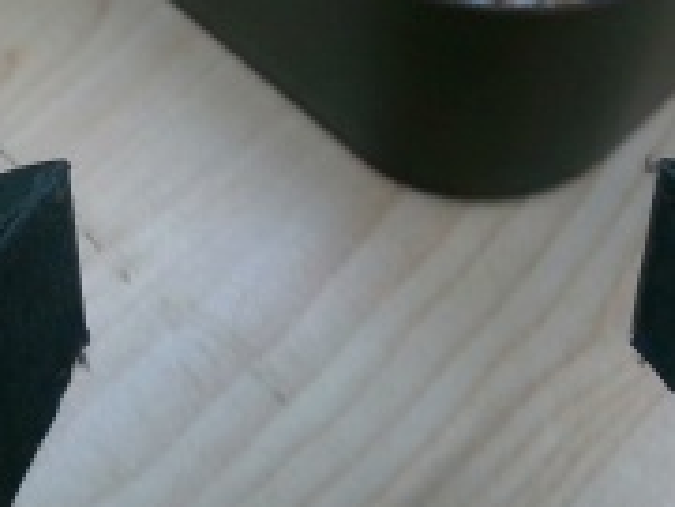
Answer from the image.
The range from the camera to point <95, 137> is 20.5 centimeters.
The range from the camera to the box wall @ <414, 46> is 15.0 centimeters.
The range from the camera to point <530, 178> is 18.2 centimeters.
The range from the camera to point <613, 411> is 16.7 centimeters.
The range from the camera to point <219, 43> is 21.7 centimeters.
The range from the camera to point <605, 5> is 13.8 centimeters.
